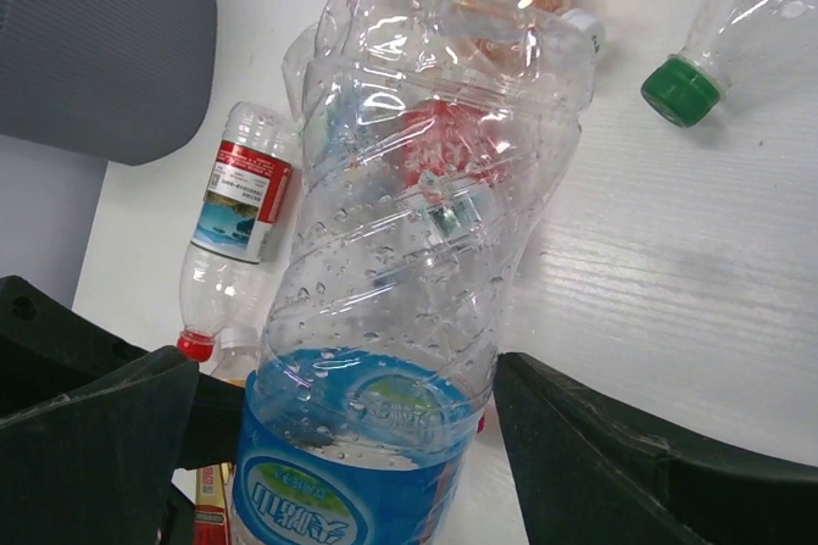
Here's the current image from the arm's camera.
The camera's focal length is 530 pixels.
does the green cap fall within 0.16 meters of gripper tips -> Nope.
